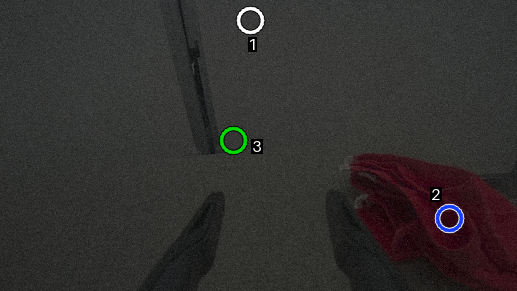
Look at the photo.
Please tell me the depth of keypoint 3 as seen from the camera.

Roughly 71.3 centimetres

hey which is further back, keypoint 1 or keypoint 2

Keypoint 1

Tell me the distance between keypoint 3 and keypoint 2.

Roughly 60.4 centimetres

